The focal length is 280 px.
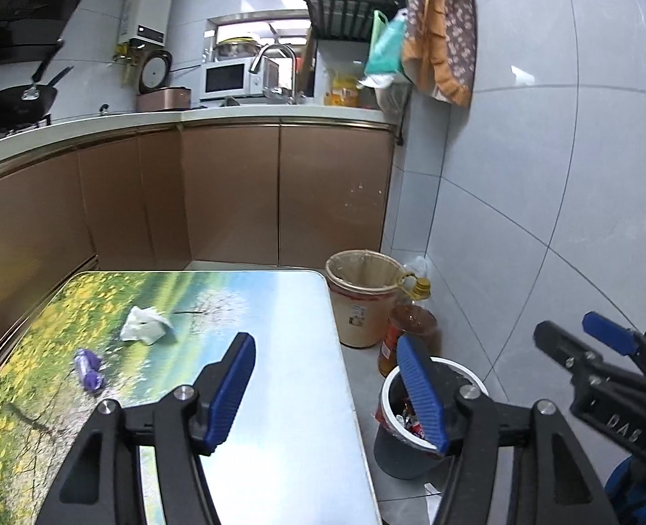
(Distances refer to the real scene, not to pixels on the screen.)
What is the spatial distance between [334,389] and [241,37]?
186.1cm

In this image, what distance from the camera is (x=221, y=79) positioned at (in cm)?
134.6

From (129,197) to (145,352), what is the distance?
684 mm

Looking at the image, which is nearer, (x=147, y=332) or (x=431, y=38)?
(x=147, y=332)

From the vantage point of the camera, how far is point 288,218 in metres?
1.20

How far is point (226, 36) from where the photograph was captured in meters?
1.32

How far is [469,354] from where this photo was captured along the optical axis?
0.64 metres

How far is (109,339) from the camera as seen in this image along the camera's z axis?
13.04 inches

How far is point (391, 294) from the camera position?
85.6cm

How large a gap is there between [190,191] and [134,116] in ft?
1.61

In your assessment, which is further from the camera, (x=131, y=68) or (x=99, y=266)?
(x=131, y=68)

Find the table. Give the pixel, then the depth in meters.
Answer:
[285,413], 0.276 meters

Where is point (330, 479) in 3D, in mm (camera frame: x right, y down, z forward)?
(6, 204, 208)

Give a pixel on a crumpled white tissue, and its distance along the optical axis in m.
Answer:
[146,326], 0.336 m

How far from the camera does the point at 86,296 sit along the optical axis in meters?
0.41

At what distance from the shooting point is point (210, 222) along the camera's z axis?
1.21m

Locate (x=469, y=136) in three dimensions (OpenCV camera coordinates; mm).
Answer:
(424, -365, 679)

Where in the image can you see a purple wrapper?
[89, 369]

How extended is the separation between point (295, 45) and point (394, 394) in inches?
71.02

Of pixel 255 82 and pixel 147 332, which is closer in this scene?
pixel 147 332
